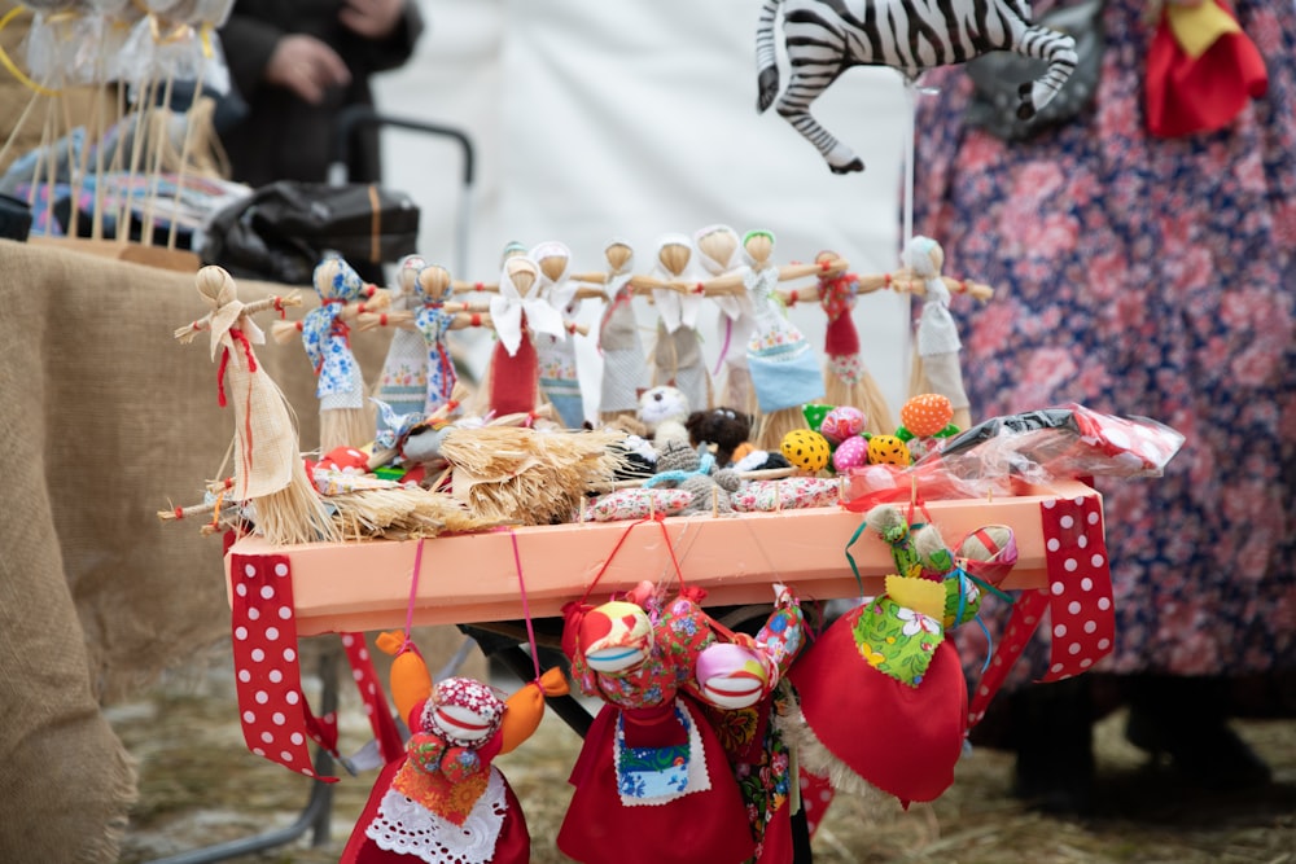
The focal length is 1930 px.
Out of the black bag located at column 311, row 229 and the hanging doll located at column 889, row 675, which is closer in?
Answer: the hanging doll
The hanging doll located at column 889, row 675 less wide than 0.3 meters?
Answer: yes
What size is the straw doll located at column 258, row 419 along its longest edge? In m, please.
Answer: 0.21 meters
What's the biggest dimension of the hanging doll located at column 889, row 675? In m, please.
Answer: 0.20 meters
